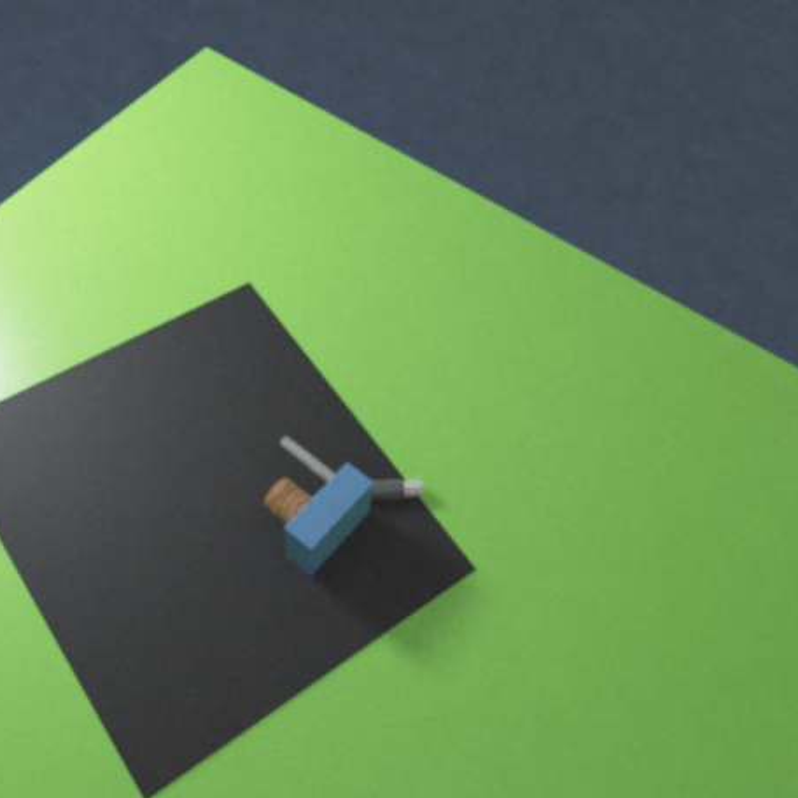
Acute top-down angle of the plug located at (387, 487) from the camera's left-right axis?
6 deg
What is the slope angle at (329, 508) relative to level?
0 deg
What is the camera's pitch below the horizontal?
58 deg
